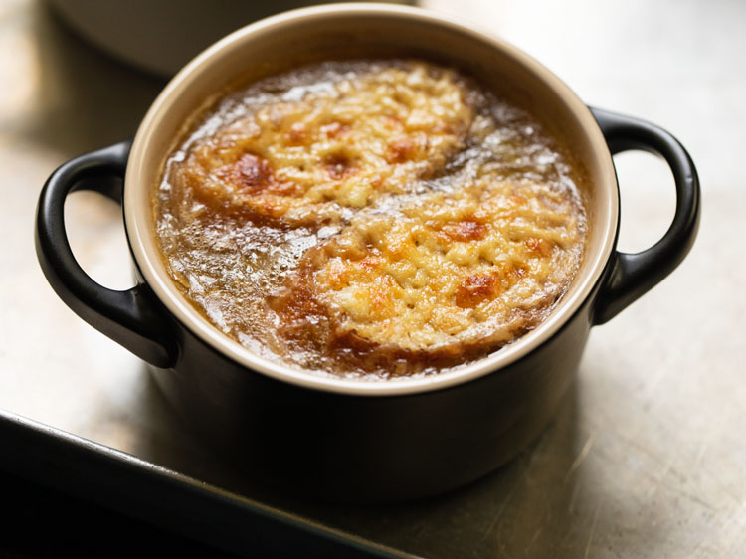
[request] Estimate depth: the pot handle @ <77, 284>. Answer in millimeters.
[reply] It's about 326 millimeters away.
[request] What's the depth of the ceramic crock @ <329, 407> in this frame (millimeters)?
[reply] It's 312 millimeters away.
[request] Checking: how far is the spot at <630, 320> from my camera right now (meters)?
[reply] Its depth is about 0.408 meters.
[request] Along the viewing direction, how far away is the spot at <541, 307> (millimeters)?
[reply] The depth is 337 millimeters.
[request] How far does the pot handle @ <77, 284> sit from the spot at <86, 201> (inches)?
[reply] Close to 4.1 inches.
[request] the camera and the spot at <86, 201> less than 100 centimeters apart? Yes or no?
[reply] yes
